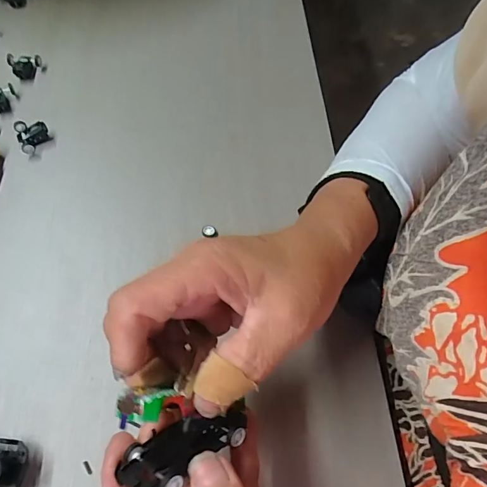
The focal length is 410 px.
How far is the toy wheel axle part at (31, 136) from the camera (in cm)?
36.6
